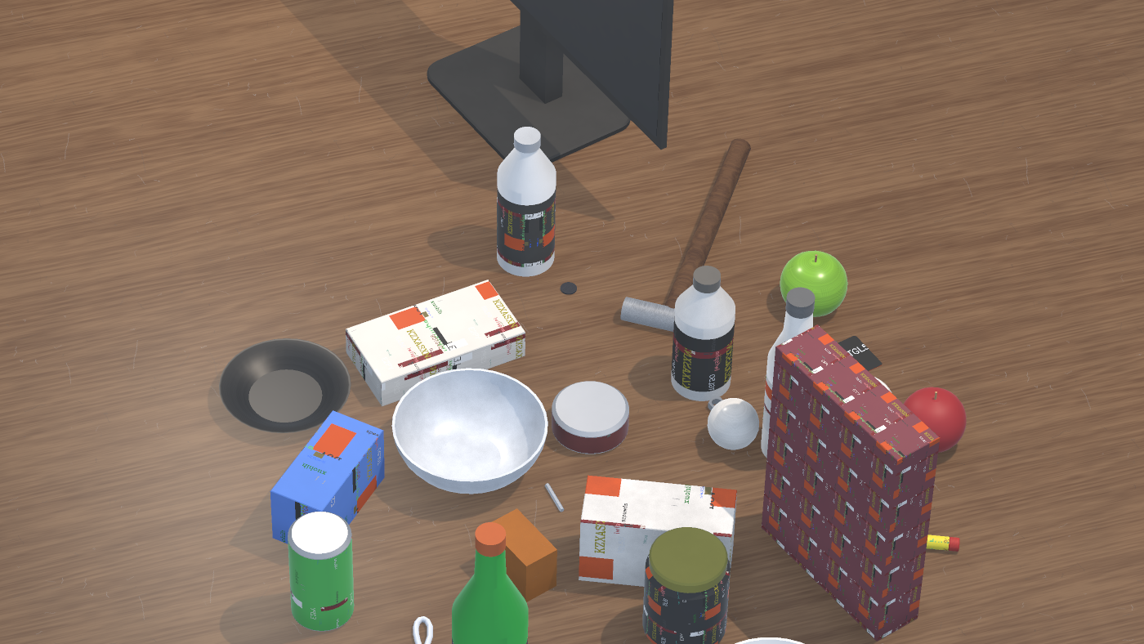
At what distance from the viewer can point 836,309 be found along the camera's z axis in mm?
4491

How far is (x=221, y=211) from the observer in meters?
4.586

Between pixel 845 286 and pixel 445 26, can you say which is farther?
pixel 445 26

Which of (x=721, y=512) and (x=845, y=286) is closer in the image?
(x=721, y=512)

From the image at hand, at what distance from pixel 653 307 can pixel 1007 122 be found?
553 millimetres

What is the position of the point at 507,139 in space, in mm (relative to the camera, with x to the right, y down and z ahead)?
(-77, -216, 4667)

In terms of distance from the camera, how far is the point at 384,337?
4.390m

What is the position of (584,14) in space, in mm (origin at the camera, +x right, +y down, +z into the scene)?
(14, -351, 4506)

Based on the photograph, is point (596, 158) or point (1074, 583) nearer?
point (1074, 583)

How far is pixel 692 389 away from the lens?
4.374 m

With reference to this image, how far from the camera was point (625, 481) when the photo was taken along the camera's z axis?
417.1 centimetres

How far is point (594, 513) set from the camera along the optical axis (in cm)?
413.8

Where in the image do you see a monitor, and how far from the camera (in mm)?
[565,74], 4750 mm

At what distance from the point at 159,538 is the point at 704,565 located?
601mm

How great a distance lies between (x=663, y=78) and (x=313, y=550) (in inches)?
28.20

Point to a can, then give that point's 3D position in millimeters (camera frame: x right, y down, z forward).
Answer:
[321, 570], at (-258, 256, 4066)

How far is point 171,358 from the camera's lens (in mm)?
4416

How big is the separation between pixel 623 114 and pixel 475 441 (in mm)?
557

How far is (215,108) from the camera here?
4.711m
